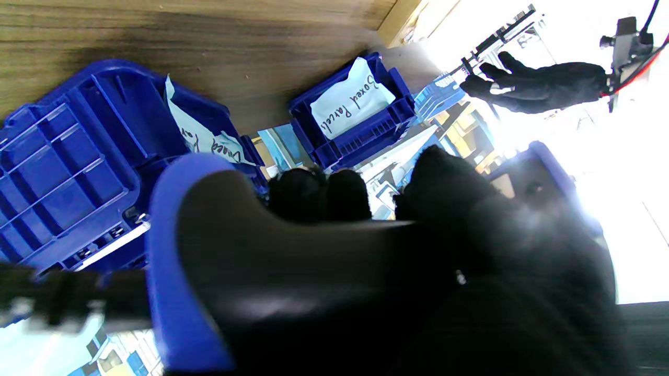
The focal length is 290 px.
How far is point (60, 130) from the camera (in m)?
0.197
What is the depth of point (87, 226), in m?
0.206
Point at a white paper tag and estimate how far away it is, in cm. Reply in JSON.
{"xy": [356, 97], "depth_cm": 49.9}
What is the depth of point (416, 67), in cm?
78.1
